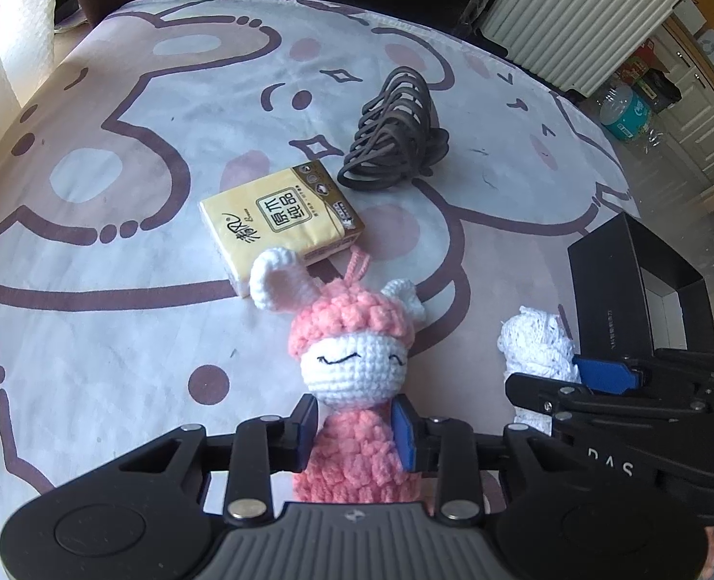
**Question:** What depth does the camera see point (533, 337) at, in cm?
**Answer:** That's 18.0 centimetres.

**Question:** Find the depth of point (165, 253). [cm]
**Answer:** It's 18.3 centimetres away.

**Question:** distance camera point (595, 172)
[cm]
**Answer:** Depth: 36.3 centimetres.

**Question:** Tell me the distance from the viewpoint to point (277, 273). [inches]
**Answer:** 5.2 inches or so.

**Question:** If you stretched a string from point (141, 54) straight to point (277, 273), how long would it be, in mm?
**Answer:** Roughly 297 millimetres in a straight line.

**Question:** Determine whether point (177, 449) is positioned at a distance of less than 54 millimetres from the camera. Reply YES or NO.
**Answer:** NO.

